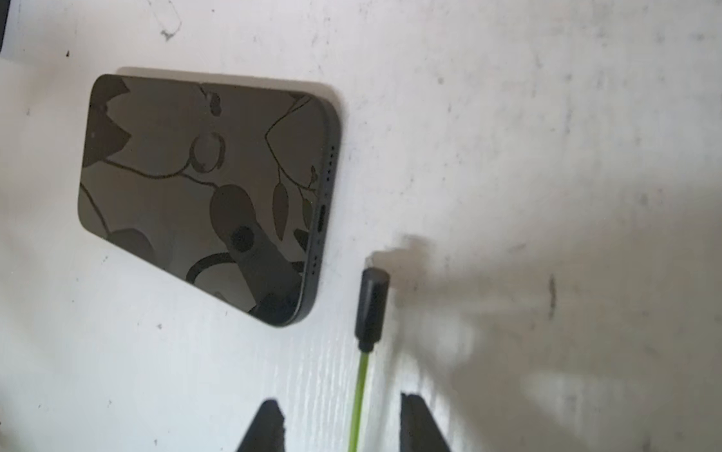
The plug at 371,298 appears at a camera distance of 0.120 metres.
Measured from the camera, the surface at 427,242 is 0.120 metres away.
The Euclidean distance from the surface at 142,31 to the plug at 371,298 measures 0.171 metres.
